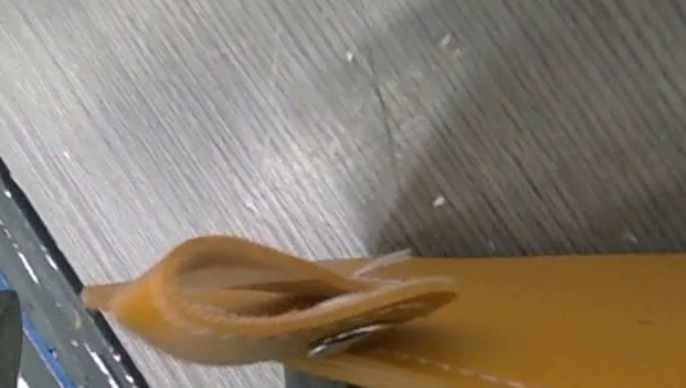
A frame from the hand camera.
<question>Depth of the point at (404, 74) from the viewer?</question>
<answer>Roughly 163 mm.</answer>
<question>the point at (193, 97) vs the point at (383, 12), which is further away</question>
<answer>The point at (193, 97).</answer>
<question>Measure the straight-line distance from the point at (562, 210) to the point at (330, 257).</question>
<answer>62 mm</answer>
